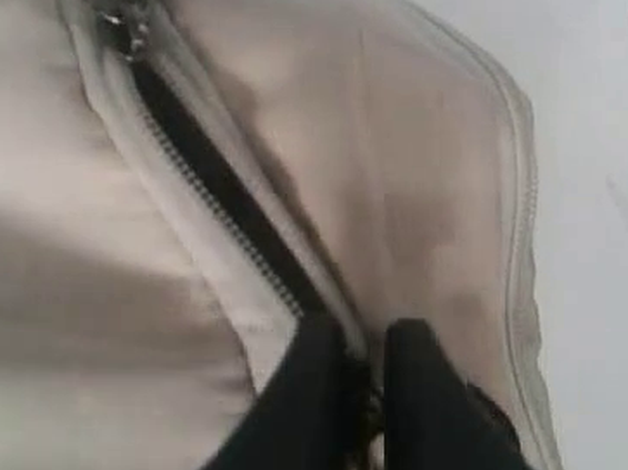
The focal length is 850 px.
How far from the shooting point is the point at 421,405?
0.093m

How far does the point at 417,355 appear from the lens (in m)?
0.106

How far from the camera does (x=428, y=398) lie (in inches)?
3.71

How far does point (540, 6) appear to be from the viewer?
1.298 feet

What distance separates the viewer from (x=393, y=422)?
9.2 cm

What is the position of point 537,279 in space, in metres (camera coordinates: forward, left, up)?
(0.354, -0.093, -0.018)

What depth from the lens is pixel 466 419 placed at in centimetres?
9.1

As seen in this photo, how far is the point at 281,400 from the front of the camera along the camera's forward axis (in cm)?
9.5

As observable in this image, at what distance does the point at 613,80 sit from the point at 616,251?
8.5cm

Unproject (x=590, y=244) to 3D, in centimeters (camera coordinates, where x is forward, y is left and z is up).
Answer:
(36.5, -11.9, -0.4)

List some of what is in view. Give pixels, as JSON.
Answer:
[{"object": "top zipper", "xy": [218, 194]}]

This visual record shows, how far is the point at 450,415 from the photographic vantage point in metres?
0.091
